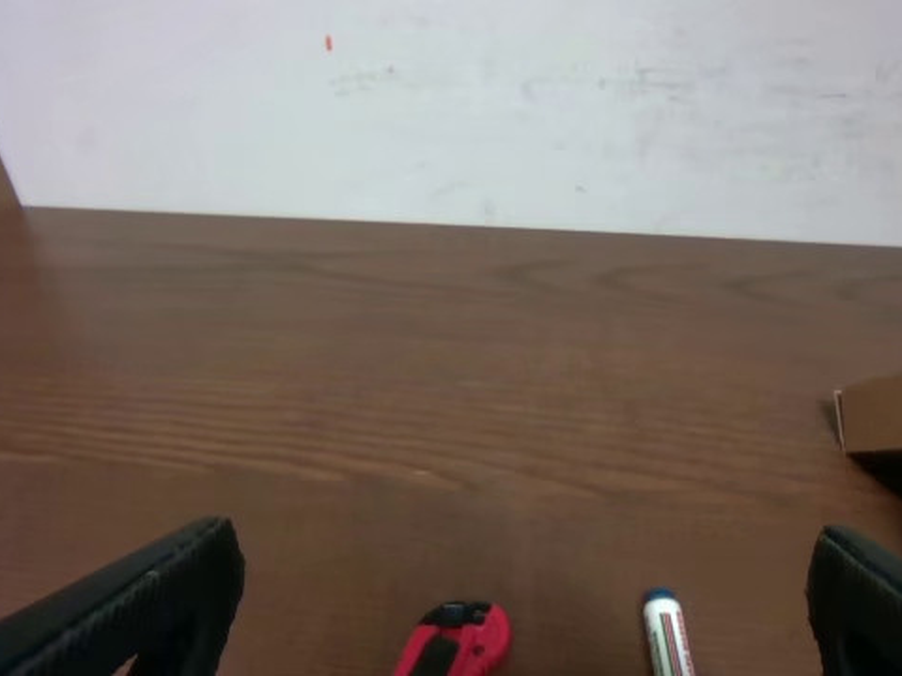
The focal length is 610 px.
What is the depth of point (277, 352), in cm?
42.4
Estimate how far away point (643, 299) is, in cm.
49.9
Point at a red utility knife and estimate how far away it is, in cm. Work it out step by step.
Pixel: (459, 645)
Edge pixels: (410, 638), (510, 638)
Span in the image = 510 - 410 = 100 px
Real span ≈ 4.0 cm
Depth = focal length * real span / span in the image = 610 * 4.0 / 100 = 24.4 cm
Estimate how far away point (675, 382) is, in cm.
40.6
